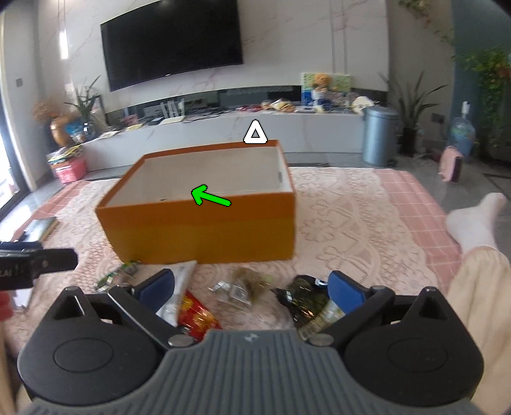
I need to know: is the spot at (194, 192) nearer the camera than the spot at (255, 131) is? Yes
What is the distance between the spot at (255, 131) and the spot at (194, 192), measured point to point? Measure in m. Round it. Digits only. 1.28
